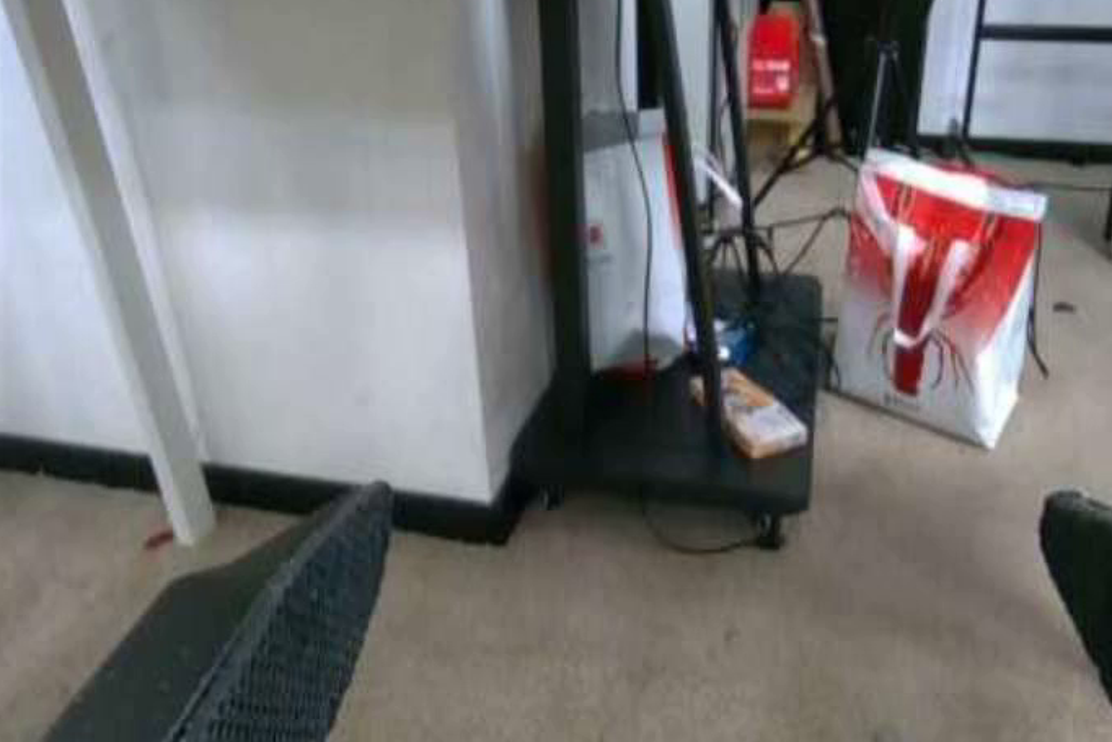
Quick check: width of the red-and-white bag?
roughly 0.28 m

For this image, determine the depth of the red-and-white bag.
roughly 1.20 m

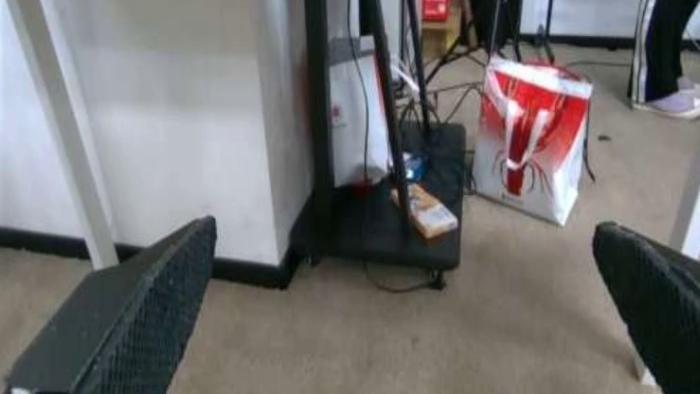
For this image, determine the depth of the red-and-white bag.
roughly 1.27 m

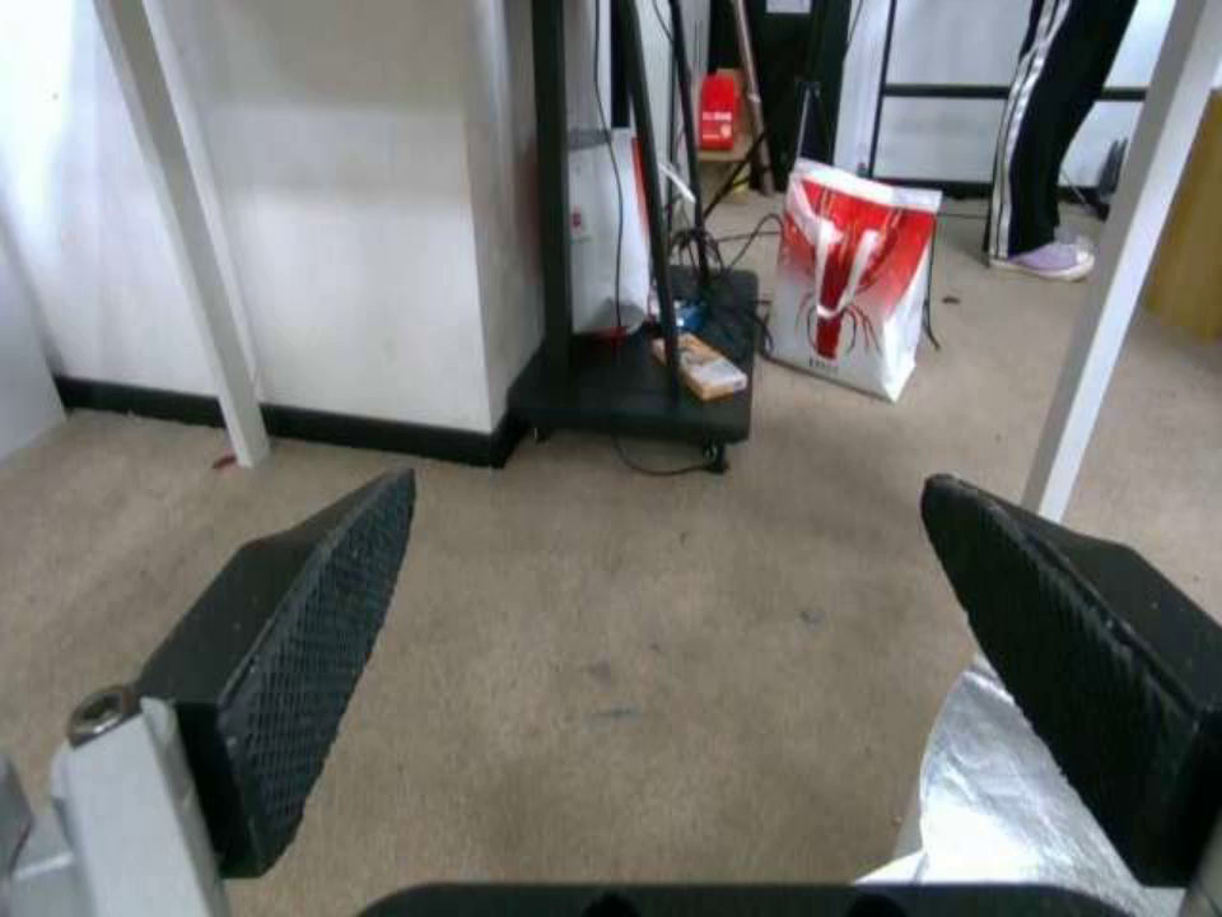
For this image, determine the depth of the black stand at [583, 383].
roughly 1.11 m

